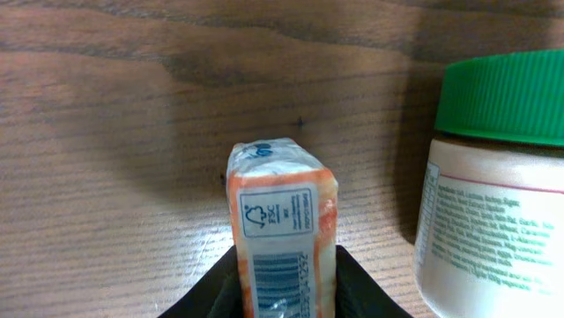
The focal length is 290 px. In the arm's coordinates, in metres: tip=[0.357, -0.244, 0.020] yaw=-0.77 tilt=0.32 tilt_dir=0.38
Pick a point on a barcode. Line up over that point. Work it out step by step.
Barcode: pixel (280, 268)
Where the gripper would land: (281, 260)
Gap right in the image: about -0.004 m
Gap up in the image: about 0.013 m (measured in the arm's xy plane; from this camera angle, the point appears below the landing spot)
Image right, in the arm's axes = (cos(yaw), sin(yaw)) = (cos(-0.77), sin(-0.77)) = (0.718, -0.696)
Image up, in the arm's axes = (-sin(yaw), cos(yaw)) = (0.696, 0.718)
Move = gap right * image right + gap up * image up = -0.004 * (0.718, -0.696) + 0.013 * (0.696, 0.718) = (0.006, 0.012) m
Target = tip + move = (0.357, -0.244) + (0.006, 0.012) = (0.363, -0.232) m
Length of the move = sqrt(0.006^2 + 0.012^2) = 0.013 m
Lined up before the move (within 0.02 m)? 0.013 < 0.02, so yes
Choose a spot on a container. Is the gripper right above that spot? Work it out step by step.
Container: pixel (488, 266)
Where the gripper would land: (281, 260)
Gap right in the image: about 0.053 m
Gap up in the image: about 0.008 m (measured in the arm's xy plane; from this camera angle, the point appears below the landing spot)
Image right, in the arm's axes = (cos(yaw), sin(yaw)) = (cos(-0.77), sin(-0.77)) = (0.718, -0.696)
Image up, in the arm's axes = (-sin(yaw), cos(yaw)) = (0.696, 0.718)
Move = gap right * image right + gap up * image up = 0.053 * (0.718, -0.696) + 0.008 * (0.696, 0.718) = (0.044, -0.031) m
Target = tip + move = (0.357, -0.244) + (0.044, -0.031) = (0.401, -0.275) m
Length of the move = sqrt(0.044^2 + (-0.031)^2) = 0.054 m
Lined up (within 0.02 m)? 0.054 >= 0.02, so no
